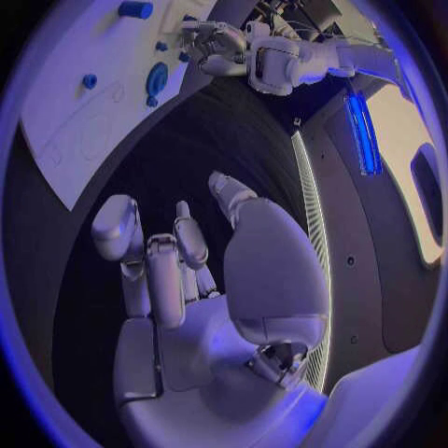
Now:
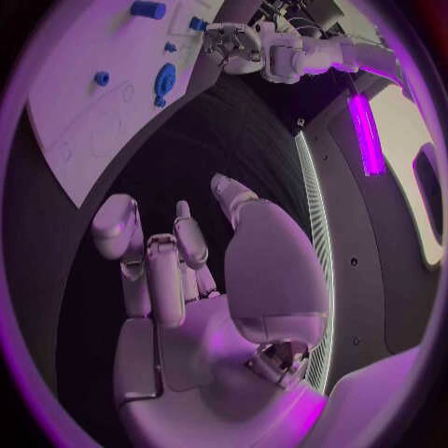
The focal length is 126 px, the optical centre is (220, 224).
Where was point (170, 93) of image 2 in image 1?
[162, 93]
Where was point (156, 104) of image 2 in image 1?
[148, 103]
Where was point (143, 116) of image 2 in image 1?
[135, 116]
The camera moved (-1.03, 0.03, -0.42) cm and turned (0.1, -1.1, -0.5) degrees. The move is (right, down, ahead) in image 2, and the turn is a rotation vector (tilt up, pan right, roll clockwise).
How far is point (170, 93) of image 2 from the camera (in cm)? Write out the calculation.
Same point in image 1: (162, 93)
Lens distortion: too large to triangulate
Depth by eye ≈ 24.0 cm
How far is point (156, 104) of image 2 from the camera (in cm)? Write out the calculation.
Same point in image 1: (148, 103)
Lens distortion: too large to triangulate
Depth by eye ≈ 20.4 cm
